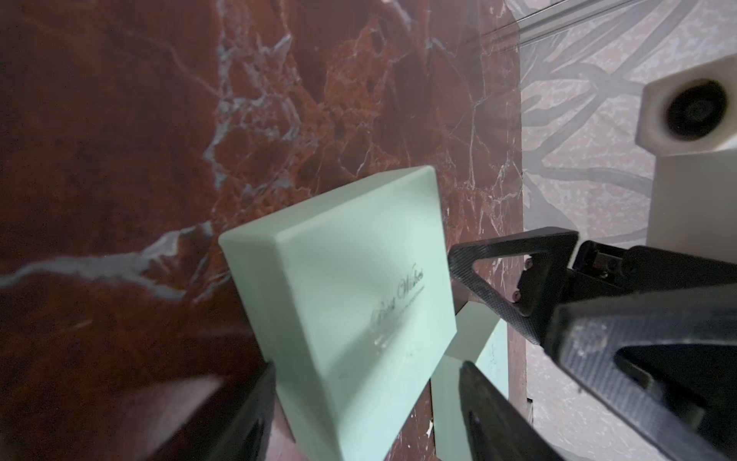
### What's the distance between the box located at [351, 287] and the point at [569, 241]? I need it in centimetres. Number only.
14.2

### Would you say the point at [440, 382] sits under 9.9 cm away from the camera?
no

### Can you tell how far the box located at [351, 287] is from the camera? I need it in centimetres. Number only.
8.4

